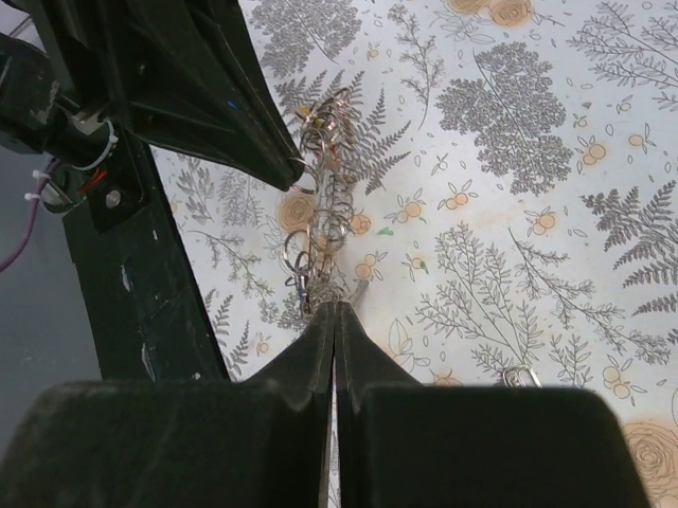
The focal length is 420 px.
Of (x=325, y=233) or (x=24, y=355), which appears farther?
(x=24, y=355)

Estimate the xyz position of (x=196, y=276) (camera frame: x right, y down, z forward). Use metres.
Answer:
(-0.129, 0.016, 0.377)

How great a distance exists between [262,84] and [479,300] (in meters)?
0.20

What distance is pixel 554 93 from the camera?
1.004 feet

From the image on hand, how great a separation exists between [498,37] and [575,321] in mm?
230

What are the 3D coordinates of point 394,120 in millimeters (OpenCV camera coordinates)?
(46, -116, 347)

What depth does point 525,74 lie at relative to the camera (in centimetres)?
31.7

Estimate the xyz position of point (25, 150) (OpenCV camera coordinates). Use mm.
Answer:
(-296, -102, 389)

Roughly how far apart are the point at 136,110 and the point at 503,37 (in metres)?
0.29

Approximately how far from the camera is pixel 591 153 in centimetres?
28.7

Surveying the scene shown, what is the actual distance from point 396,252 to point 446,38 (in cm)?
19.0

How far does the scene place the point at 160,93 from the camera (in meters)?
0.18

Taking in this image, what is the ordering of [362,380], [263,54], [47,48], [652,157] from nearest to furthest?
[362,380] → [47,48] → [652,157] → [263,54]

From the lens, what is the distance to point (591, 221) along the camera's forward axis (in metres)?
0.28

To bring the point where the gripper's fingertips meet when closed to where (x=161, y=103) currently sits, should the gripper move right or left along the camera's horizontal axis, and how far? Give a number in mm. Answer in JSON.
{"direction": "left", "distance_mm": 76}

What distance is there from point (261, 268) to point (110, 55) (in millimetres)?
217

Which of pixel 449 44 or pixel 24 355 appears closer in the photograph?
pixel 449 44

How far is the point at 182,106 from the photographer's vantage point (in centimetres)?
18.1

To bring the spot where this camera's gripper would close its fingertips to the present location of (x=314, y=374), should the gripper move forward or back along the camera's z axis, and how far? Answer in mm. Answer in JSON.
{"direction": "back", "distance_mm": 67}

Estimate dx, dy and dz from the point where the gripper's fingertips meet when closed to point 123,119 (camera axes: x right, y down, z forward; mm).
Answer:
(-98, -83, 40)

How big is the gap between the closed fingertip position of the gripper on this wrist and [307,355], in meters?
0.06

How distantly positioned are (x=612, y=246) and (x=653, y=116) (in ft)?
0.31

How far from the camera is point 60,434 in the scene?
31mm

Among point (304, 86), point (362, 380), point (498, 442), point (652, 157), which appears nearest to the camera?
point (498, 442)

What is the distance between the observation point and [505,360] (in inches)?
10.78

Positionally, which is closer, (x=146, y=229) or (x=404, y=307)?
(x=404, y=307)

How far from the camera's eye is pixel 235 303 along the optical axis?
35.6 cm
